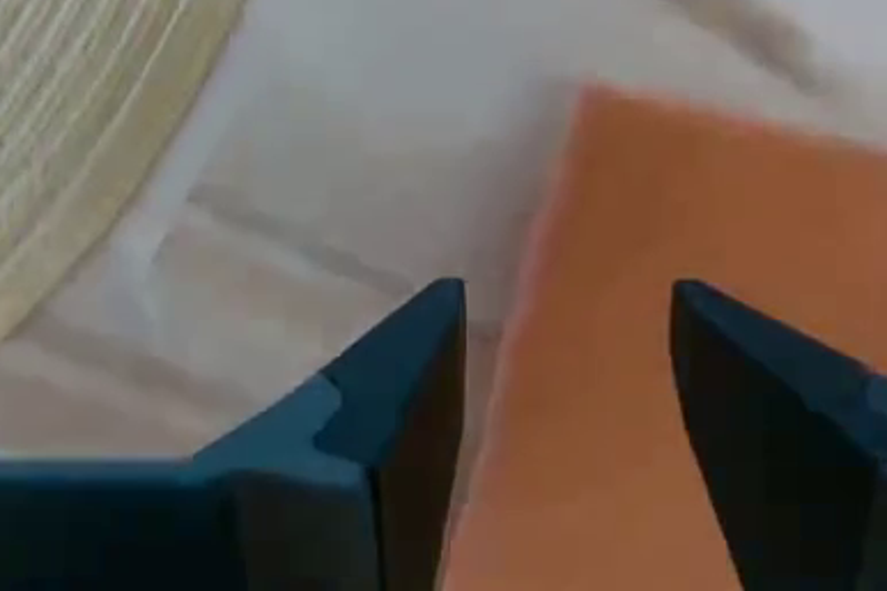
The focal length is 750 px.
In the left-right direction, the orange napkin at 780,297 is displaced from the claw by 46 mm to the right.
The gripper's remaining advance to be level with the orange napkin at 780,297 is 42 mm.
